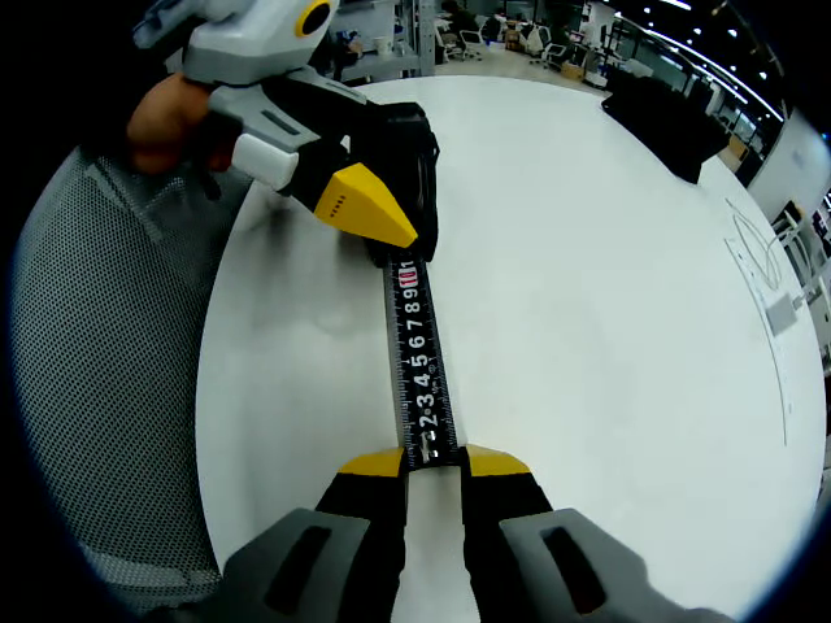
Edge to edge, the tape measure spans 0.023 m.
